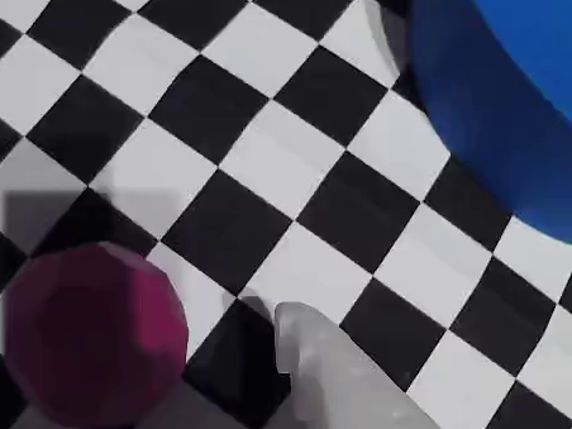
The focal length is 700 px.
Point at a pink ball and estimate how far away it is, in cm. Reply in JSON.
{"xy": [96, 330], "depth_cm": 11.0}
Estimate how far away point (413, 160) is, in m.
0.150
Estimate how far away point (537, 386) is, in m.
0.133
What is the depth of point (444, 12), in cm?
13.1
